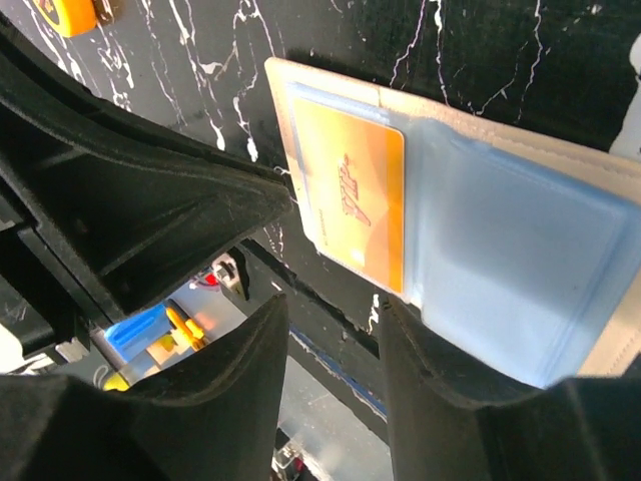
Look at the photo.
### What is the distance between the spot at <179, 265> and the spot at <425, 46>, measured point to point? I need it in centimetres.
11.8 cm

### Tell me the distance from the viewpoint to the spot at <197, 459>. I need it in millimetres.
57 mm

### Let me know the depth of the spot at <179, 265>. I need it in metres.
0.173 m

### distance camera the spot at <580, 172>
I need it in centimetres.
11.3 cm

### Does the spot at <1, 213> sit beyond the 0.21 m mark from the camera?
No

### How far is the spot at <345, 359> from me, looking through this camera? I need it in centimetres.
33.2 cm

